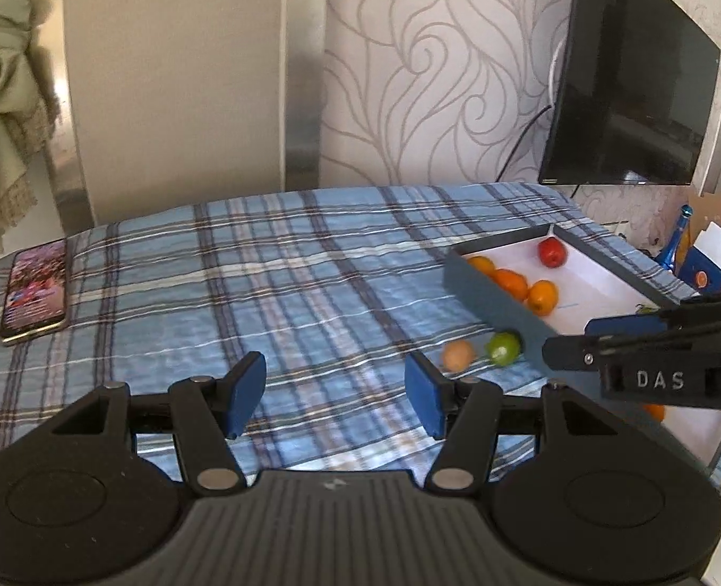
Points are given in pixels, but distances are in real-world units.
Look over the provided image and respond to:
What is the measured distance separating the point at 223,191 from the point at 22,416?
407mm

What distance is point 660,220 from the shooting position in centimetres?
122.2

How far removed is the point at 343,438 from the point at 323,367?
6.2 centimetres

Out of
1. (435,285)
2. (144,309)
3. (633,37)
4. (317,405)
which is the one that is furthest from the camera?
(633,37)

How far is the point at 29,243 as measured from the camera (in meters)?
0.422

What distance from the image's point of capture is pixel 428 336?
1.052 feet

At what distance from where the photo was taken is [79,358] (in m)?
0.255

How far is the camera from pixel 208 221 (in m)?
0.406

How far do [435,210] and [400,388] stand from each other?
29.9 centimetres

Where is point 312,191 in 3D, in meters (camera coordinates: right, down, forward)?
(-0.057, -0.122, 0.467)

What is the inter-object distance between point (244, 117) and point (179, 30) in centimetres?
15.2

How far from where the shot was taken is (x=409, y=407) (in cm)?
26.3

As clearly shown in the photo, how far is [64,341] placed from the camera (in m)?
0.265

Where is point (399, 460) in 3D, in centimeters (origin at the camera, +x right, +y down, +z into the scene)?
(2.5, 10.3, 22.8)

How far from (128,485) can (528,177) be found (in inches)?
35.50

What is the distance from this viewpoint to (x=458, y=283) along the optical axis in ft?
1.187

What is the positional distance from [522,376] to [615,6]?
0.778m

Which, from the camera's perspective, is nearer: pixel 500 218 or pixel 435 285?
pixel 435 285

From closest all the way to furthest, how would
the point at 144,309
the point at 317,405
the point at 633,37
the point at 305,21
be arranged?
the point at 317,405 → the point at 144,309 → the point at 305,21 → the point at 633,37

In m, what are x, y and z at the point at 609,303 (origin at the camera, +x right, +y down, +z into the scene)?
(0.272, 0.016, 0.371)

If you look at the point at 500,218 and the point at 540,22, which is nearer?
the point at 500,218

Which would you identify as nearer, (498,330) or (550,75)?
(498,330)

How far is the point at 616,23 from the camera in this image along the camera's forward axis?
537 mm
